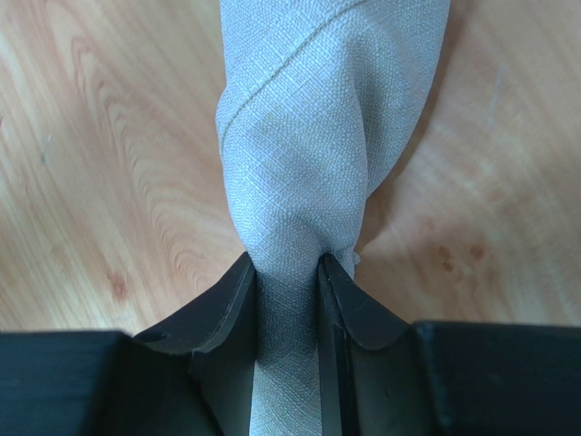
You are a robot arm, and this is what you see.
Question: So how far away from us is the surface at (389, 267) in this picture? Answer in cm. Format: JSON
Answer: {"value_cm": 15.4}

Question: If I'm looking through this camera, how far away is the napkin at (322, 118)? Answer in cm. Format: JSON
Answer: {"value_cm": 11.3}

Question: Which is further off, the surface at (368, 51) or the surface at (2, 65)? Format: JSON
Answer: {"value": "surface at (2, 65)"}

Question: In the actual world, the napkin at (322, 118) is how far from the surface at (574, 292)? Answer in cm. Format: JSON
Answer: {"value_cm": 10.3}

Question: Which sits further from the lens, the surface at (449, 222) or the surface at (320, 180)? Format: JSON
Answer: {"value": "surface at (449, 222)"}

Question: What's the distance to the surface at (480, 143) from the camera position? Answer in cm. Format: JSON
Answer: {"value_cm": 13.7}

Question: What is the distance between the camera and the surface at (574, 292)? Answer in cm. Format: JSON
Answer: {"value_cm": 13.1}

